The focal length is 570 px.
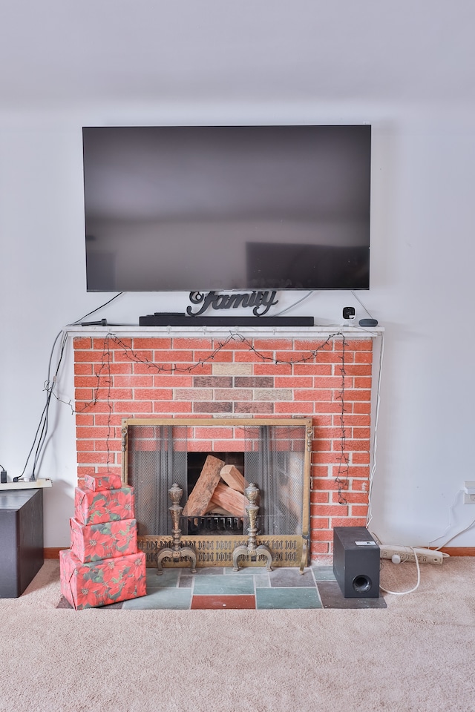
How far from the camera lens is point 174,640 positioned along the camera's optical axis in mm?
2078

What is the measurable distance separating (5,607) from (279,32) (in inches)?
95.7

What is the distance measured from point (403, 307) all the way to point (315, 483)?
0.94 metres

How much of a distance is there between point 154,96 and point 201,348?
114cm

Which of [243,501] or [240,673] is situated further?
[243,501]

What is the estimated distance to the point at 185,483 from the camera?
2729mm

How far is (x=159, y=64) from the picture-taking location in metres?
2.24

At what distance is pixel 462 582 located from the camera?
8.35 feet

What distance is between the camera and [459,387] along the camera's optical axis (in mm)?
2781

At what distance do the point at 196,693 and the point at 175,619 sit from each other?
442mm

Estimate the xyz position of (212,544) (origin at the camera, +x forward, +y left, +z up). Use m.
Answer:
(2.71, 0.12, -0.89)

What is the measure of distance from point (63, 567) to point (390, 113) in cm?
249

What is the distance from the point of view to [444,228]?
8.91 feet

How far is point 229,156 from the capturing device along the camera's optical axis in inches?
102

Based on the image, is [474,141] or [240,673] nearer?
[240,673]

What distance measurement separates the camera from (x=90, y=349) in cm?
268

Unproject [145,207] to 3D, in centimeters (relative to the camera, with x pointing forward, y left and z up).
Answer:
(260, 41, 67)

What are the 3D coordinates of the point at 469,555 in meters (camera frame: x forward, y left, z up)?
(2.83, -1.14, -0.99)

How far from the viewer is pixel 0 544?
7.87 feet

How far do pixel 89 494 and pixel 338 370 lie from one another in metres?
1.24

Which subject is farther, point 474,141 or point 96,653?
point 474,141
